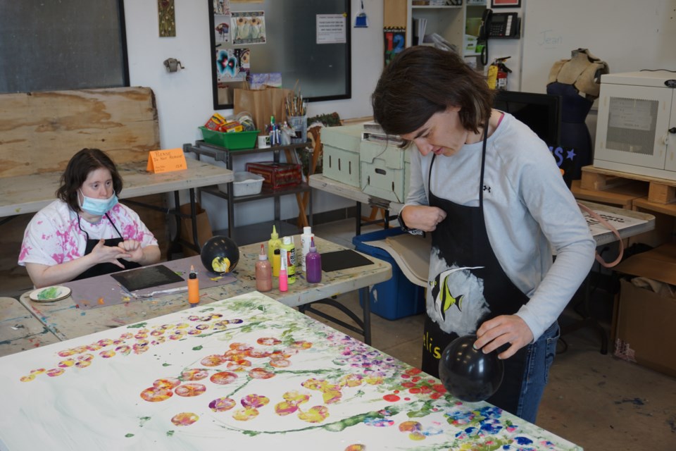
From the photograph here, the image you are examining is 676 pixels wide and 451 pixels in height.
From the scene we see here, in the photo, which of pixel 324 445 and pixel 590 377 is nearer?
pixel 324 445

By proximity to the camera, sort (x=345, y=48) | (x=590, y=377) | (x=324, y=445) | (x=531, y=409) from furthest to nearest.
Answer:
1. (x=345, y=48)
2. (x=590, y=377)
3. (x=531, y=409)
4. (x=324, y=445)

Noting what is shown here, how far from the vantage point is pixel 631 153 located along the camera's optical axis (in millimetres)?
3641

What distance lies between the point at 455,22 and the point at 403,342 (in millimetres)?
3409

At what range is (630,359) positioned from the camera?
3463mm

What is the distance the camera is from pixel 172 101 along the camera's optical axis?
4.85 m

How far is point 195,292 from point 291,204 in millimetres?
3477

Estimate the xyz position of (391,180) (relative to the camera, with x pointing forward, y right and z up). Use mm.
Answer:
(3740, 283, 242)

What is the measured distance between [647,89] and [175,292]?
253cm

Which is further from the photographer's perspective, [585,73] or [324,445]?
[585,73]

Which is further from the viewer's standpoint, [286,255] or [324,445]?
[286,255]

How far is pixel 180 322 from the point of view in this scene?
204 cm

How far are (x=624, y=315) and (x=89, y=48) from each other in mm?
3506

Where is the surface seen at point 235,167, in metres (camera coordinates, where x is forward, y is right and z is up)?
(5.24, -0.76, 0.43)

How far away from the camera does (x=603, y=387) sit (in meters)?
3.23

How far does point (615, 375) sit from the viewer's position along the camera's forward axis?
11.0 ft

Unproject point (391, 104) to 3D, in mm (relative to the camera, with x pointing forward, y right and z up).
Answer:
(1515, 115, 261)

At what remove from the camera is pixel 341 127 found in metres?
4.23

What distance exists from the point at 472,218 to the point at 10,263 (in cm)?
358

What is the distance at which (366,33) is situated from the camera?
577 centimetres

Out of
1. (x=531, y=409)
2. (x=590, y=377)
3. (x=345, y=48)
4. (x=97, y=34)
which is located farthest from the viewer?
(x=345, y=48)

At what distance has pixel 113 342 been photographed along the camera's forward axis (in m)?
1.91

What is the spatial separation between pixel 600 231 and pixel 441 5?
3341mm
